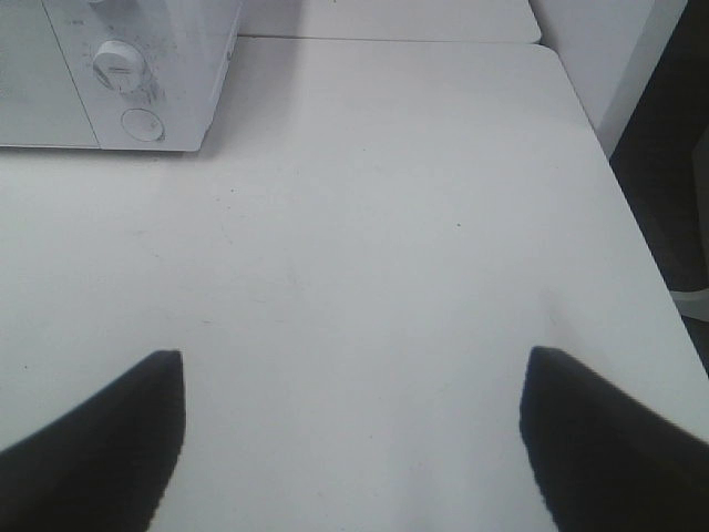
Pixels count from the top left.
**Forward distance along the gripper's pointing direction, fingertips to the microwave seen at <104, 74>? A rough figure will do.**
0.36 m

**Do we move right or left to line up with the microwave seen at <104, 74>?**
left

